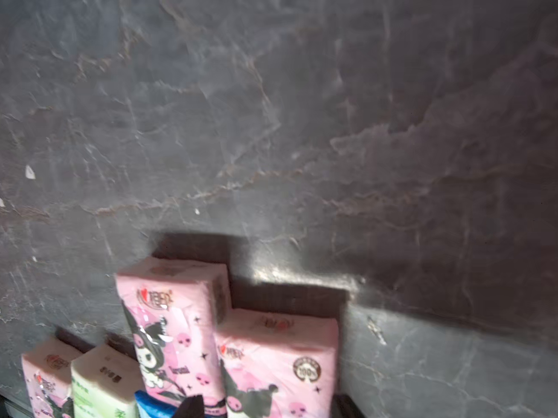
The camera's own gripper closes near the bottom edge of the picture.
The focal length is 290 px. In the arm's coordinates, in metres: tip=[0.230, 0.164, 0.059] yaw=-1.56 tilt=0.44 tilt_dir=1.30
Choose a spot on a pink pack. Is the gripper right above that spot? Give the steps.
Pink pack: at (279, 380)
Spot straight below the gripper: (289, 364)
Error right in the image ≈ -0.004 m
Error up in the image ≈ -0.009 m
Image right, in the arm's axes = (cos(yaw), sin(yaw)) = (cos(-1.56), sin(-1.56)) = (0.011, -1.000)
Image up, in the arm's axes = (-sin(yaw), cos(yaw)) = (1.000, 0.011)
Move = error right × image right + error up × image up = -0.004 × (0.011, -1.000) + (-0.009) × (1.000, 0.011) = (-0.009, 0.004) m
New position = tip + move = (0.230, 0.164) + (-0.009, 0.004) = (0.221, 0.168) m
Distance to move = √((-0.009)² + 0.004²) = 0.010 m
Lined up (within 0.02 m)? 0.010 < 0.02, so yes
